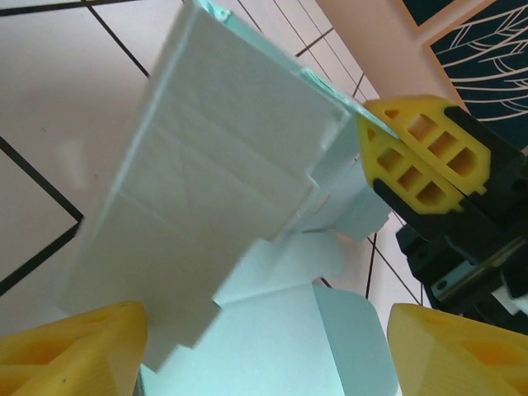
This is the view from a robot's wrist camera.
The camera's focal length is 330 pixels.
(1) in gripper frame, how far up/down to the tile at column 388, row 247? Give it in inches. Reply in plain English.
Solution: The up/down offset of the tile at column 388, row 247 from the tool axis, in the end effector's frame, is 5.4 in down.
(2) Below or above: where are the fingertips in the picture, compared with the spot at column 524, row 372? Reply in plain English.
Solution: In the picture, the fingertips are above the spot at column 524, row 372.
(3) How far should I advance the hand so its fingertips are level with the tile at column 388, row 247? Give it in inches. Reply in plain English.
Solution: Ignoring sideways offset, the tile at column 388, row 247 is ahead of the fingertips along the tool axis by 9.3 in.
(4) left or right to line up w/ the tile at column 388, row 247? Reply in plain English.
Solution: Aligning the TCP with the tile at column 388, row 247 requires a shift to the right.
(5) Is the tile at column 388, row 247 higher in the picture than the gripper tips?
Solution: Yes.
